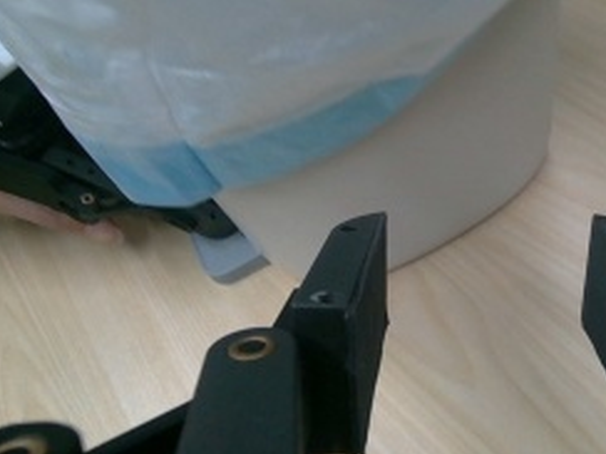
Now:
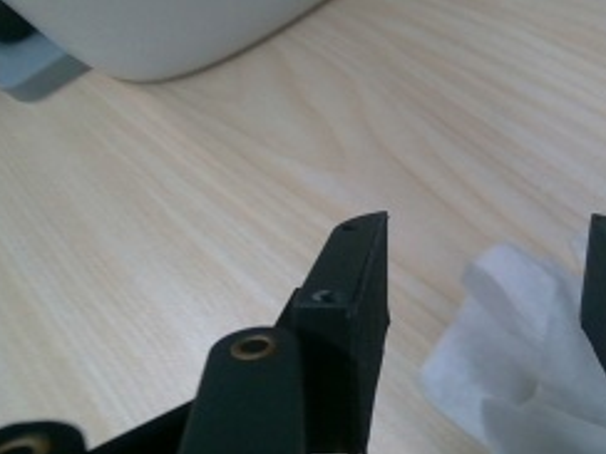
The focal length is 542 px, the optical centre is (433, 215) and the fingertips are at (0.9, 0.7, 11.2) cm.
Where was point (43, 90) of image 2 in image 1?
[236, 277]
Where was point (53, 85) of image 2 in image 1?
[244, 274]
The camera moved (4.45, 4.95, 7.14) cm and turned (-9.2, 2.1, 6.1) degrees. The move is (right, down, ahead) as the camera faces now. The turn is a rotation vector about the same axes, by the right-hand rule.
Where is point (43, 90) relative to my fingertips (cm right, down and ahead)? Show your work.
Same point in image 1: (236, 277)
Lens distortion: small
Corrected for the turn = (236, 277) rotated by (9.2, -2.1, -6.1) degrees = (218, 212)
Shift in x = 218 - 43 = 175 px
Pixels from centre = 218 - 433 = -215 px
Depth = (focal length · move right - pixels from centre · move ahead) / shift = (542 · 4.45 - (-215) · 7.14) / 175 = (2411.9 - (-1535.1)) / 175 = 3947 / 175 = 22.6 cm
Right of the camera ≈ -16.5 cm
Down from the camera ≈ -5.3 cm
From the fingertips = (right, down, depth) - fingertips = (-16.5, -5.3, 22.6) - (0.9, 0.7, 11.2) = (-17.4, -6.0, 11.4) cm
Between the fingers? no
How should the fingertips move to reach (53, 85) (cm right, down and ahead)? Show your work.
Same point in image 1: (244, 274)
Lens distortion: small
Corrected for the turn = (244, 274) rotated by (9.2, -2.1, -6.1) degrees = (226, 208)
Shift in x = 226 - 53 = 173 px
Pixels from centre = 226 - 433 = -207 px
Depth = (focal length · move right - pixels from centre · move ahead) / shift = (542 · 4.45 - (-207) · 7.14) / 173 = (2411.9 - (-1477.98)) / 173 = 3889.88 / 173 = 22.5 cm
Right of the camera ≈ -16.0 cm
Down from the camera ≈ -5.5 cm
From the fingertips = (right, down, depth) - fingertips = (-16.0, -5.5, 22.5) - (0.9, 0.7, 11.2) = (-16.9, -6.2, 11.3) cm
Between the fingers? no
